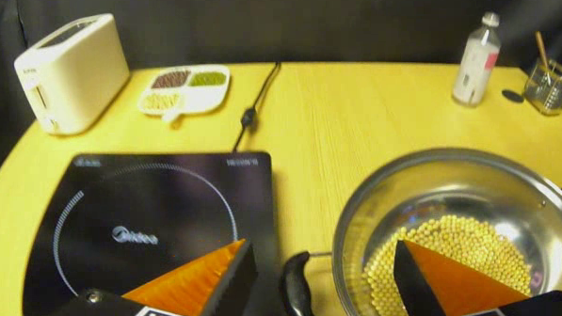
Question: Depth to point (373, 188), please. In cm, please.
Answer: about 24.7 cm

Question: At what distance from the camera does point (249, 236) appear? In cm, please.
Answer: about 25.7 cm

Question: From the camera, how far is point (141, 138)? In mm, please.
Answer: about 434 mm

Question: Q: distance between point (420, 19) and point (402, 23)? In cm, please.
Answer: about 4.0 cm

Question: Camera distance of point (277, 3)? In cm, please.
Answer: about 47.9 cm

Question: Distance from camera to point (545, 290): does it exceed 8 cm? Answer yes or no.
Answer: yes

